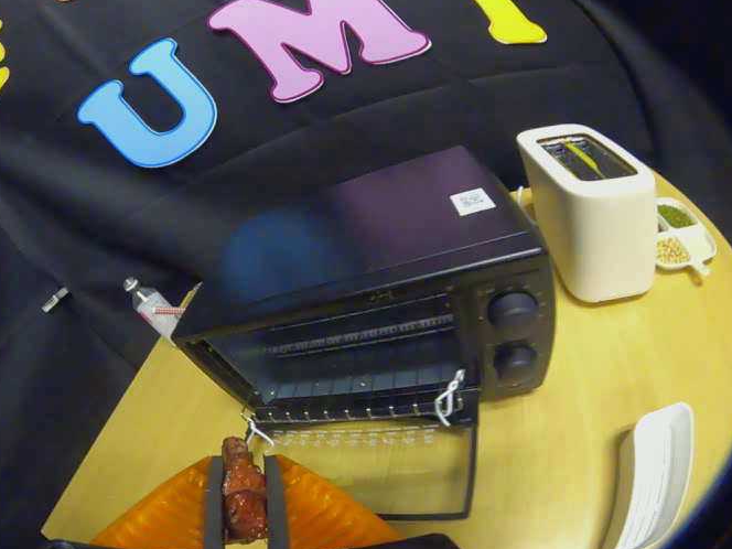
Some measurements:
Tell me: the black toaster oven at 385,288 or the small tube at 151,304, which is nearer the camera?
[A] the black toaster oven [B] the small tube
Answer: A
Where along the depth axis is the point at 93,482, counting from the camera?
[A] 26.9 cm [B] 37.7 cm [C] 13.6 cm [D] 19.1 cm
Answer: B
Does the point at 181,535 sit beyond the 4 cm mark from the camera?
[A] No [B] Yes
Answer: B
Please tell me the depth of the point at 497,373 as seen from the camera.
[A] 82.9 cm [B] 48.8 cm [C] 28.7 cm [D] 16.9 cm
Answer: C
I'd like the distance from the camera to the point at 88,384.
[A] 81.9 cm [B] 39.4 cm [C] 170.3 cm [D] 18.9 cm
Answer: A
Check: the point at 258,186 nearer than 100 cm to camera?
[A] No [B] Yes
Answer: B
